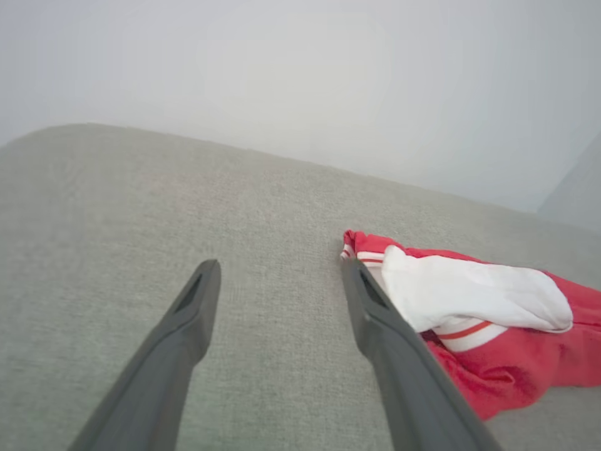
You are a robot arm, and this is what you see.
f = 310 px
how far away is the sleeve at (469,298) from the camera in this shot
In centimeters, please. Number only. 20.5
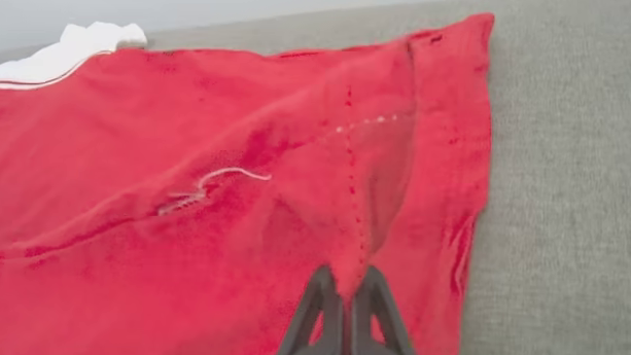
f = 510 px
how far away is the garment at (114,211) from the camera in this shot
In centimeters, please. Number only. 24.9
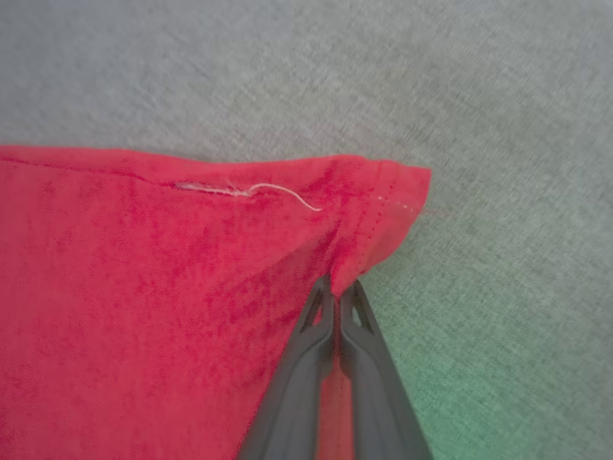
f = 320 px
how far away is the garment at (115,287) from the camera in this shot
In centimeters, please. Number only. 10.5
